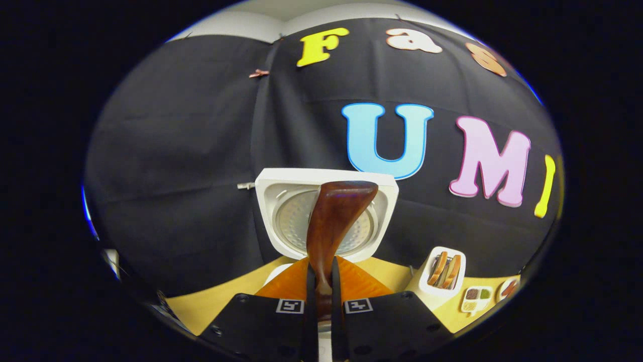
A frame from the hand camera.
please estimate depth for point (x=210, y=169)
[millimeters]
Relative to the camera, point (x=210, y=169) sits at a depth of 693 mm.
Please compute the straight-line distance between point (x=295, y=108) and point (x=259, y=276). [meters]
The Euclidean distance from point (x=295, y=108) to point (x=259, y=276) measures 0.739 m.
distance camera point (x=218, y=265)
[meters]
Along the camera's viewing axis, point (x=218, y=265) is 0.665 m out.
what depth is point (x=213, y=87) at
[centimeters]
The distance between the lens and point (x=213, y=87) is 51.6 cm.
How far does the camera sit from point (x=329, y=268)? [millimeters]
The camera is separated from point (x=329, y=268) by 104 mm.
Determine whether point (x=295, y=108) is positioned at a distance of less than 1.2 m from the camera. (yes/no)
Yes
